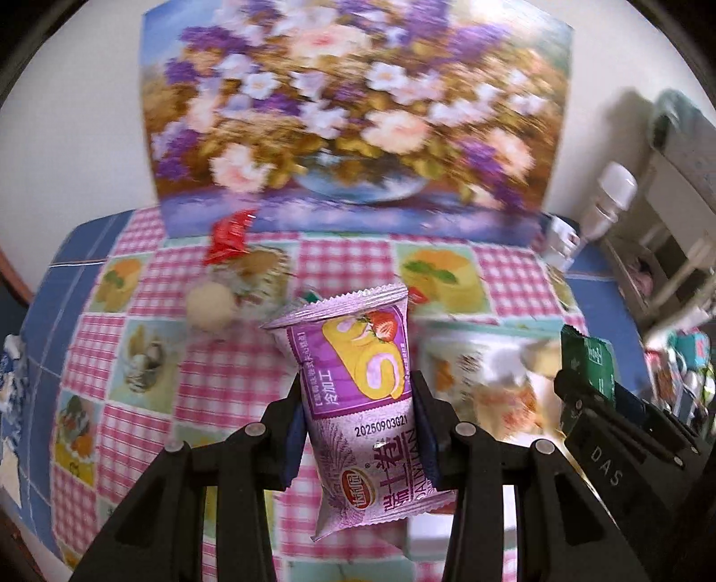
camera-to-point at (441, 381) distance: 25 cm
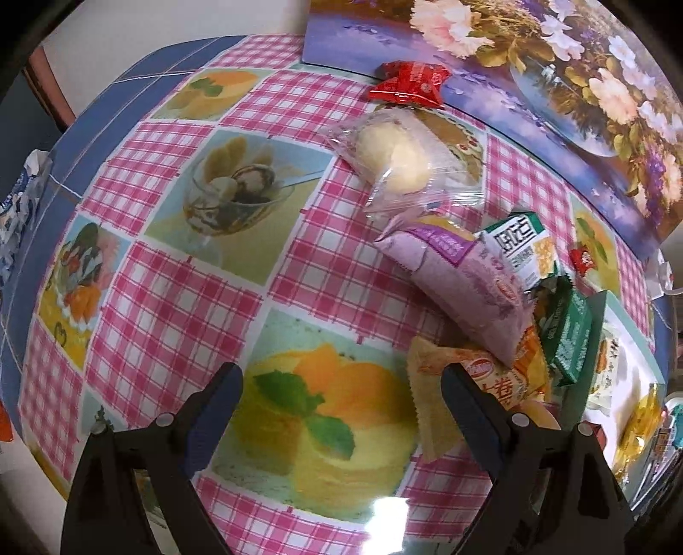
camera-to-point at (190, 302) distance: 15 cm
